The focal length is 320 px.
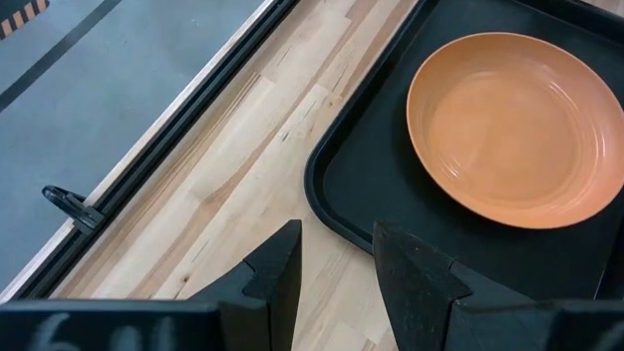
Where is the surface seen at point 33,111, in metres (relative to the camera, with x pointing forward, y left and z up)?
(1.399, 1.216, 0.281)

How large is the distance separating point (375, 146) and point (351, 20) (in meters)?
0.199

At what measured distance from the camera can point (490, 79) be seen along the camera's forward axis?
1.377 feet

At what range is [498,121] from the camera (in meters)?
0.401

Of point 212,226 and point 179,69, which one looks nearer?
point 212,226

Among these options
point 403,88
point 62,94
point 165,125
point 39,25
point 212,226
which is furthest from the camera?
point 39,25

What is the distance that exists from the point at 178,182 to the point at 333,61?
0.839ft

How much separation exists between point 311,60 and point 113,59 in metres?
1.437

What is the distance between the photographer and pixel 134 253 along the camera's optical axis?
35.6cm

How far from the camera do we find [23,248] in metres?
1.206

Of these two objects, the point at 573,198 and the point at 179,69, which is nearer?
the point at 573,198

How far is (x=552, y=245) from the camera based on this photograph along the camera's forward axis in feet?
1.158

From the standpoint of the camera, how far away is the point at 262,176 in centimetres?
38.6

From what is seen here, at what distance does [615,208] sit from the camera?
365 millimetres

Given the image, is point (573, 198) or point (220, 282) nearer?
point (220, 282)

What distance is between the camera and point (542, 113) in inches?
15.88

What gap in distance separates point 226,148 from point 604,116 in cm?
45.5

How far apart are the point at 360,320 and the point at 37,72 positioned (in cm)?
183.3

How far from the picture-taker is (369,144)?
39.7 cm

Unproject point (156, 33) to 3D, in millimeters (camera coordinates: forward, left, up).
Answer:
(1529, 740, 674)

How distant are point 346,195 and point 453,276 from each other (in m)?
0.308

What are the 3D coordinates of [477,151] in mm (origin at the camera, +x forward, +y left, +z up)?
(388, -200, 29)

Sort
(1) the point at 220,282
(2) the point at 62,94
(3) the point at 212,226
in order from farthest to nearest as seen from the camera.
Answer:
(2) the point at 62,94 → (3) the point at 212,226 → (1) the point at 220,282
